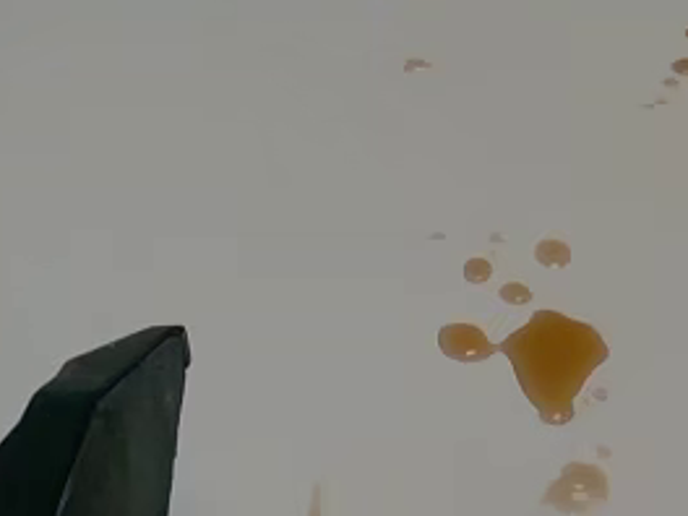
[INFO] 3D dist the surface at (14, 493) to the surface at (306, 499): 12.3 centimetres
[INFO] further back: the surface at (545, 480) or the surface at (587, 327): the surface at (587, 327)
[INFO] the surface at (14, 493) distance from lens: 8.8 centimetres
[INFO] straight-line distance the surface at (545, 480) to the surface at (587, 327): 4.9 centimetres
